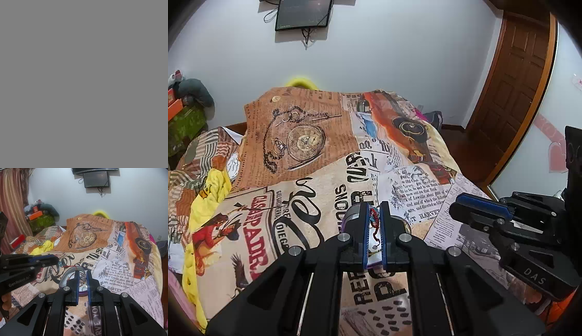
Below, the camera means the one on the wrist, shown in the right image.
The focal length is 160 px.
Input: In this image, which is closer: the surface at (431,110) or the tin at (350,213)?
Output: The tin at (350,213)
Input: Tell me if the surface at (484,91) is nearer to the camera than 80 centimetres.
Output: No
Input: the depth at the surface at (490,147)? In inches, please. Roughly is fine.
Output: 63 inches
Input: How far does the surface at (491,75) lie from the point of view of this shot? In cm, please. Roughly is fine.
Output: 135 centimetres
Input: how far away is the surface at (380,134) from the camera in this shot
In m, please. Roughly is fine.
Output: 0.56 metres
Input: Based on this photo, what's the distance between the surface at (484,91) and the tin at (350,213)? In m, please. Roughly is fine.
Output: 2.21 metres
